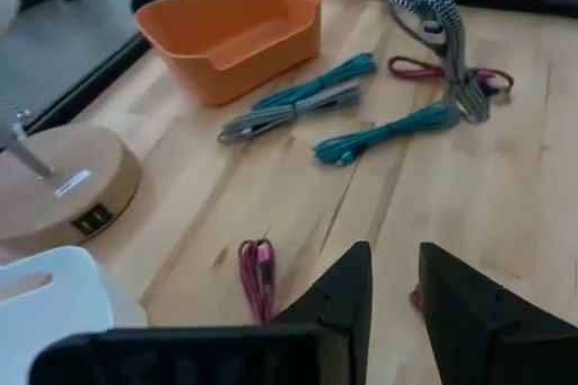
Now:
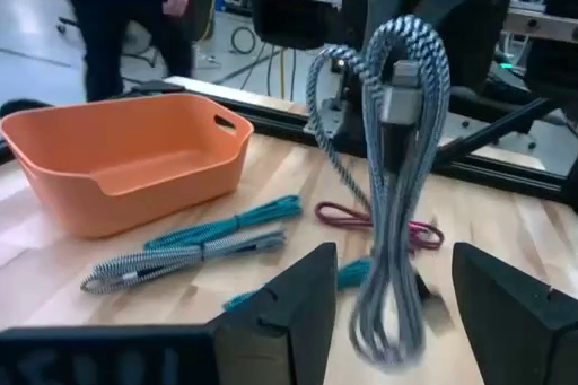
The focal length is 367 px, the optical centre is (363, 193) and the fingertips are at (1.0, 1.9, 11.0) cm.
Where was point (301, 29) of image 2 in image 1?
out of view
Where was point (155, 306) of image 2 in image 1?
[267, 151]
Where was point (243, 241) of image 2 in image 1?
[325, 97]
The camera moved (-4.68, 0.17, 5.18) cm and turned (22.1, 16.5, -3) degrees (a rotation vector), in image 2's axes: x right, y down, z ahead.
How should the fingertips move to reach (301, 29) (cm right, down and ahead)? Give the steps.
Same point in image 1: out of view, so can't triangulate
Depth: about 20.3 cm
Right of the camera = (x - centre x) * depth / focal length = (301 - 363) * 20.3 / 367 = -3.4 cm
Down from the camera = (y - centre y) * depth / focal length = (29 - 193) * 20.3 / 367 = -9.1 cm
Offset = (right, down, depth) - fingertips = (-3.4, -9.1, 20.3) - (1.0, 1.9, 11.0) = (-4.4, -11.0, 9.3) cm
Is that point where the fingertips would close? no
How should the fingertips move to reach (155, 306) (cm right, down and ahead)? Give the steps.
Same point in image 1: (267, 151)
Lens distortion: small, but the parallax is too slight for a reliable depth
Depth: about 28.7 cm
Right of the camera: about -16.5 cm
Down from the camera: about 9.0 cm
Offset = (right, down, depth) - fingertips = (-16.5, 9.0, 28.7) - (1.0, 1.9, 11.0) = (-17.5, 7.1, 17.7) cm
Is that point where the fingertips would close? no
